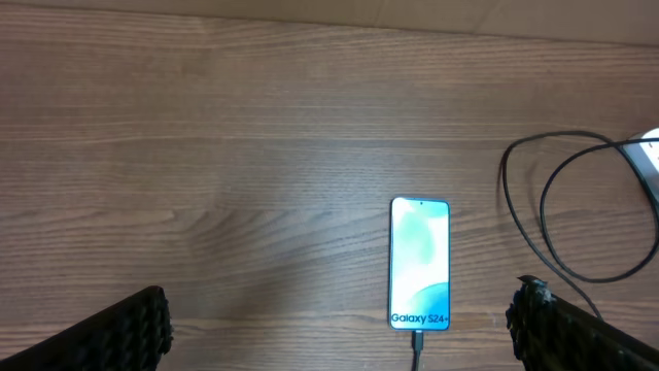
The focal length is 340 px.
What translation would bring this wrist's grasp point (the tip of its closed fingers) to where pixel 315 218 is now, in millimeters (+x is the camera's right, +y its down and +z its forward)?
(-17, 7, 318)

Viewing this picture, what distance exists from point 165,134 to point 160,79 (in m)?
0.072

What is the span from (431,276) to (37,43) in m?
0.561

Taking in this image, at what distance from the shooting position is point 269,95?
43.1 cm

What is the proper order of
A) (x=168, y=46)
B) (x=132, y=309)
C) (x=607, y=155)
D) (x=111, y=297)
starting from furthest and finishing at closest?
(x=607, y=155) → (x=168, y=46) → (x=111, y=297) → (x=132, y=309)

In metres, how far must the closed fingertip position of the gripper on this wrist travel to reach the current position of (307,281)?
0.316

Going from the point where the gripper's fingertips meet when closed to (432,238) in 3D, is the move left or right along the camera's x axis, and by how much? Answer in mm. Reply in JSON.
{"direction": "right", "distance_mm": 129}

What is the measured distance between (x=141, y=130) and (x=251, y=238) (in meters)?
0.188

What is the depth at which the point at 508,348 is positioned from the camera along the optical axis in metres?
0.416

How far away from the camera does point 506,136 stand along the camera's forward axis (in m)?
0.462

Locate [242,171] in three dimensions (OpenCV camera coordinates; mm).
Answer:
(-108, -18, 411)

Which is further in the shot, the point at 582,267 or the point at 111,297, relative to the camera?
the point at 582,267

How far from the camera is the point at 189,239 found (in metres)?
0.391

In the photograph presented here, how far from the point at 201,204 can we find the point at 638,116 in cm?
63.3

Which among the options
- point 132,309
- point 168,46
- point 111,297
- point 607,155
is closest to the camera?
point 132,309

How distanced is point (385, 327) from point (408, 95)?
30.1 centimetres

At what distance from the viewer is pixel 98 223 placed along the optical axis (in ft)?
1.251

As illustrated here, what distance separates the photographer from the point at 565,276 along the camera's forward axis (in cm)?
44.0

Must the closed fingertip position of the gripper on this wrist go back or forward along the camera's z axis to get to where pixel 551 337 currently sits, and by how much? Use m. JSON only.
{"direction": "back", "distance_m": 0.018}

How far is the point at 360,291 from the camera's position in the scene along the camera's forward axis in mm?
406

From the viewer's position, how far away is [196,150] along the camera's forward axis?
408mm

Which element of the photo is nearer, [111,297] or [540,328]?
[540,328]

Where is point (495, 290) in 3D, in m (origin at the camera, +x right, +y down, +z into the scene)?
(0.212, 0.133, 0.426)

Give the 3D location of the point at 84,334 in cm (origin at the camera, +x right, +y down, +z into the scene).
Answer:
(-4.9, 3.0, 6.6)

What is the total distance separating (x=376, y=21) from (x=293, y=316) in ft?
1.305

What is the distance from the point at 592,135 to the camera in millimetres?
478

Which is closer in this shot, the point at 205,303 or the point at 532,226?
the point at 205,303
